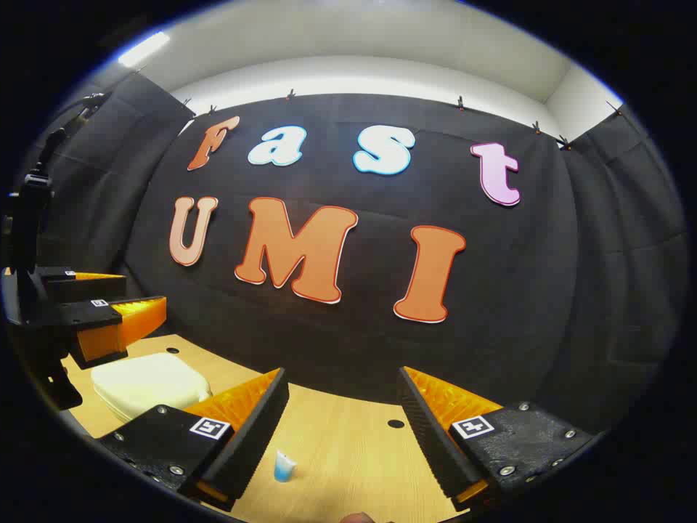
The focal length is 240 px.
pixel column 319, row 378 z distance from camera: 67.9 cm
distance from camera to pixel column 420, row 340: 61.4 cm
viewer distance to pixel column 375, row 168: 67.5 cm
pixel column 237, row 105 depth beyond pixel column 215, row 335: 16.4 cm
